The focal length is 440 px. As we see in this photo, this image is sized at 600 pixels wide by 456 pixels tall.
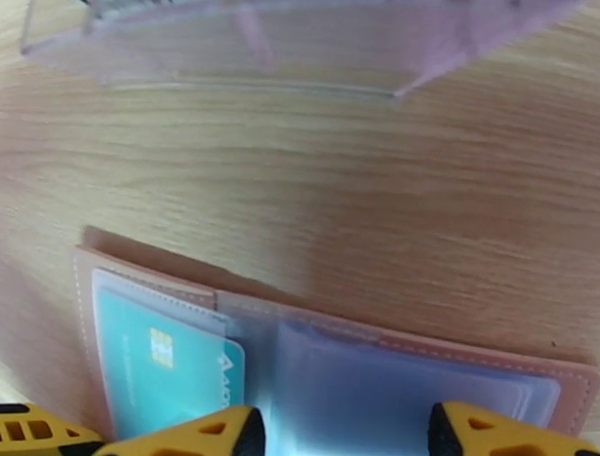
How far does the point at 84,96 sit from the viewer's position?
124 millimetres

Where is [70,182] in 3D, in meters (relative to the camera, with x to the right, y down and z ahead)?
(-0.080, -0.015, 0.132)

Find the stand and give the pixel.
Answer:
(308,41)

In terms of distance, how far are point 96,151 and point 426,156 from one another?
0.326ft

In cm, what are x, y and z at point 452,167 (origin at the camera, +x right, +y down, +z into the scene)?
(3.3, -1.3, 9.0)

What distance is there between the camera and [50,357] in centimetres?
15.5

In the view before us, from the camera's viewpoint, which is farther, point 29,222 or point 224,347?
point 29,222

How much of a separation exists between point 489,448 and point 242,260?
0.074m

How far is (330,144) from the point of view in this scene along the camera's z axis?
0.098 meters

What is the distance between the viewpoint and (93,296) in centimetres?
12.6

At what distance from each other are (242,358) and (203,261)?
1.11 inches

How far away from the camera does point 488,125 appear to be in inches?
3.35

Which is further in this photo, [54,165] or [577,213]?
[54,165]

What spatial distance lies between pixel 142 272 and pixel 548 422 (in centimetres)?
12.1

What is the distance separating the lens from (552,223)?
0.083 m

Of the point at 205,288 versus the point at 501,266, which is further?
the point at 205,288

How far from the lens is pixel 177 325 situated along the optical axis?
0.113m

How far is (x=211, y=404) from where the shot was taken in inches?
4.45
